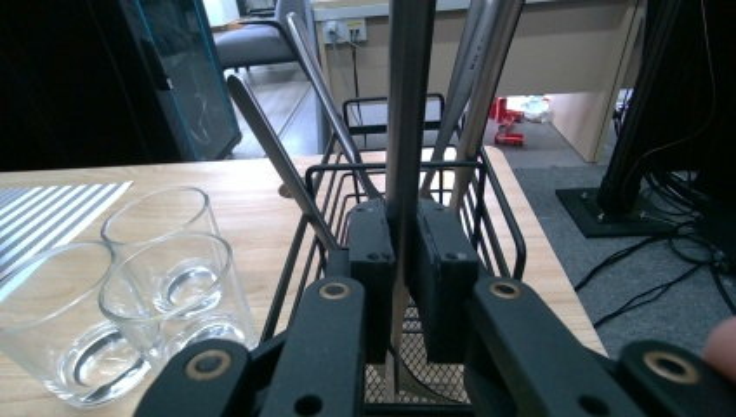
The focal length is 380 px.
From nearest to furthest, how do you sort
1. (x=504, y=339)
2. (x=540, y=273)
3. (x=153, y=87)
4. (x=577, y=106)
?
(x=504, y=339) < (x=540, y=273) < (x=153, y=87) < (x=577, y=106)

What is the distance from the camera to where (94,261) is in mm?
258

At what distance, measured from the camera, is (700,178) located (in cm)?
108.3

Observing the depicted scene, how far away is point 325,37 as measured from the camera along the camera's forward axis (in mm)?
1472

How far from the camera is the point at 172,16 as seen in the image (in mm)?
1533

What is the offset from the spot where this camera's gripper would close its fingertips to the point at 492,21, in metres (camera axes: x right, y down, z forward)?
(0.030, -0.066, 0.003)

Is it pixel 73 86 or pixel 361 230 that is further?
pixel 73 86

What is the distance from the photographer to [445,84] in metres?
1.558

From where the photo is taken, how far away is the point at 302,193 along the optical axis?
6.40 inches

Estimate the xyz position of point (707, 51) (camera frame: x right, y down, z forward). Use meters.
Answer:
(0.886, -0.410, 0.972)

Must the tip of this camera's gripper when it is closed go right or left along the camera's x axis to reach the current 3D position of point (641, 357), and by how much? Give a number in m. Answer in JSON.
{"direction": "right", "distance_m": 0.034}

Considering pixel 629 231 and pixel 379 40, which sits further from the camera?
pixel 379 40

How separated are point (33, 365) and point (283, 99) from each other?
9.396 ft

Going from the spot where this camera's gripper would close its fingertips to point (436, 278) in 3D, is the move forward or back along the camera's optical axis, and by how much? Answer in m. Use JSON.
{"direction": "back", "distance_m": 0.035}

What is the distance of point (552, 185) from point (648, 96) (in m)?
0.530

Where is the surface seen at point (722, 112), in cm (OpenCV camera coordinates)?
(96.3, -26.2, 100.9)

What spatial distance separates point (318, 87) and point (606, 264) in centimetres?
124.1

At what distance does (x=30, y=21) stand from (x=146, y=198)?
135.7 cm

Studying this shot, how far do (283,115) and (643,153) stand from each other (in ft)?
6.782

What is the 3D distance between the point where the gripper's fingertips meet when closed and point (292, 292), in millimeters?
217

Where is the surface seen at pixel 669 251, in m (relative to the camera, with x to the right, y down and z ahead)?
(0.970, 0.133, 1.193)

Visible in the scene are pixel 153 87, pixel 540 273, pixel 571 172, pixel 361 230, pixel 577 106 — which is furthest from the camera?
pixel 577 106

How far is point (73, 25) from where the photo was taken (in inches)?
45.90

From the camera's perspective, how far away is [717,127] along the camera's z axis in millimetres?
1046

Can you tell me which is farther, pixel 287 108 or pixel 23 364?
pixel 287 108

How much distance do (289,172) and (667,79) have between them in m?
1.320

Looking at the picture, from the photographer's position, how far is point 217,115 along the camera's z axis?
1909 millimetres
